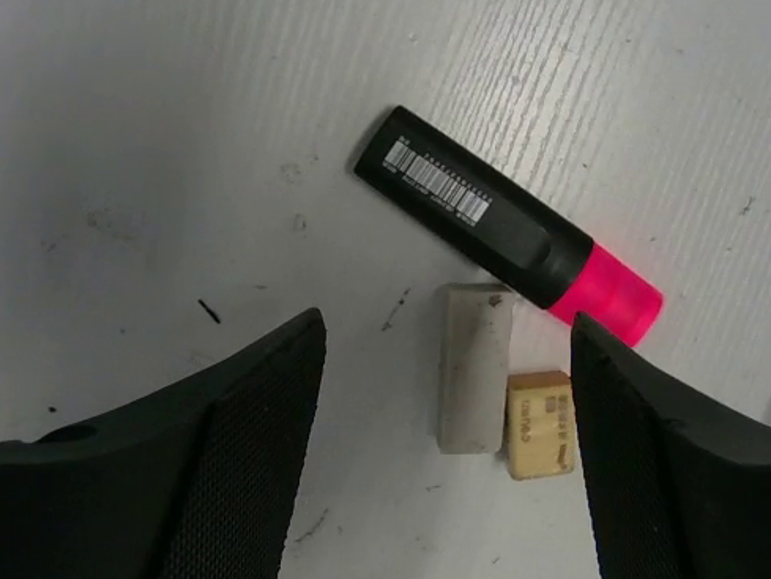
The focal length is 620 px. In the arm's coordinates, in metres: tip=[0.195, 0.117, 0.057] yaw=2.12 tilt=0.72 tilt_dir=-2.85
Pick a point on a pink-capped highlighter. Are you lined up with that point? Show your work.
Pink-capped highlighter: at (494, 223)
Spot straight below the gripper: (417, 279)
Error right in the image ≈ 0.020 m
Error up in the image ≈ 0.019 m
Image right, in the arm's axes = (cos(yaw), sin(yaw)) = (cos(2.12), sin(2.12)) = (-0.522, 0.853)
Image up, in the arm's axes = (-sin(yaw), cos(yaw)) = (-0.853, -0.522)
Move = error right * image right + error up * image up = 0.020 * (-0.522, 0.853) + 0.019 * (-0.853, -0.522) = (-0.027, 0.007) m
New position = tip + move = (0.195, 0.117) + (-0.027, 0.007) = (0.168, 0.124) m
Distance to move = sqrt((-0.027)^2 + 0.007^2) = 0.028 m
Lined up (within 0.02 m)? 0.028 >= 0.02, so no
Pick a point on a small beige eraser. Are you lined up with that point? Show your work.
Small beige eraser: at (540, 420)
Spot straight below the gripper: (417, 279)
Error right in the image ≈ 0.038 m
Error up in the image ≈ -0.045 m
Image right, in the arm's axes = (cos(yaw), sin(yaw)) = (cos(2.12), sin(2.12)) = (-0.522, 0.853)
Image up, in the arm's axes = (-sin(yaw), cos(yaw)) = (-0.853, -0.522)
Move = error right * image right + error up * image up = 0.038 * (-0.522, 0.853) + (-0.045) * (-0.853, -0.522) = (0.019, 0.056) m
New position = tip + move = (0.195, 0.117) + (0.019, 0.056) = (0.214, 0.173) m
Distance to move = sqrt(0.019^2 + 0.056^2) = 0.059 m
Lined up (within 0.02 m)? 0.059 >= 0.02, so no
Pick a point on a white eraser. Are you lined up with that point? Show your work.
White eraser: at (475, 365)
Spot straight below the gripper: (417, 279)
Error right in the image ≈ 0.017 m
Error up in the image ≈ -0.027 m
Image right, in the arm's axes = (cos(yaw), sin(yaw)) = (cos(2.12), sin(2.12)) = (-0.522, 0.853)
Image up, in the arm's axes = (-sin(yaw), cos(yaw)) = (-0.853, -0.522)
Move = error right * image right + error up * image up = 0.017 * (-0.522, 0.853) + (-0.027) * (-0.853, -0.522) = (0.014, 0.029) m
New position = tip + move = (0.195, 0.117) + (0.014, 0.029) = (0.209, 0.146) m
Distance to move = sqrt(0.014^2 + 0.029^2) = 0.032 m
Lined up (within 0.02 m)? 0.032 >= 0.02, so no
